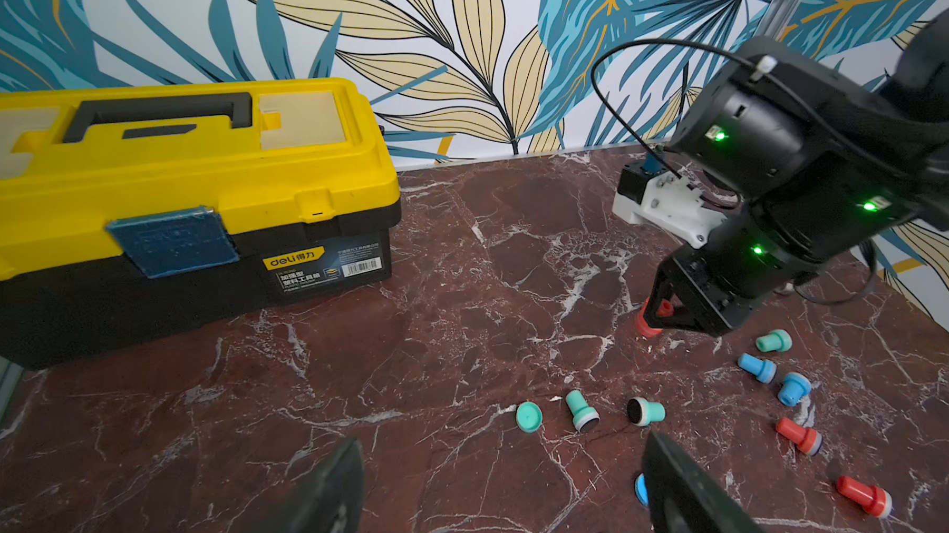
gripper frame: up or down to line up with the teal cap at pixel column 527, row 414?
Down.
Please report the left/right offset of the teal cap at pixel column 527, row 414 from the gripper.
Right: 2.4 cm.
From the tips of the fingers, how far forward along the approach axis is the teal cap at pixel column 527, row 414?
19.2 cm.
